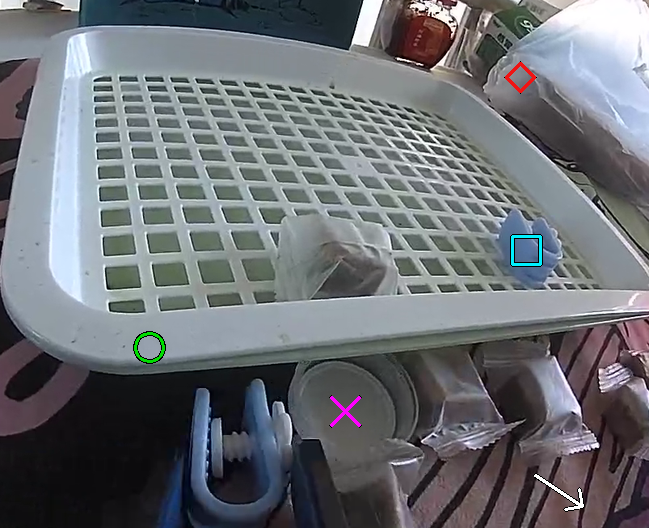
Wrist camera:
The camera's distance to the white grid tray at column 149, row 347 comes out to four inches.
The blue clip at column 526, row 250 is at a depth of nine inches.
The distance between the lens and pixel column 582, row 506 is six inches.
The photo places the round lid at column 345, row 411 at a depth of six inches.
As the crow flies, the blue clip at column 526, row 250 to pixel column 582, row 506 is five inches.
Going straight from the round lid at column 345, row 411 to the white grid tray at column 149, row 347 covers three inches.
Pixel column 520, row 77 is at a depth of nineteen inches.
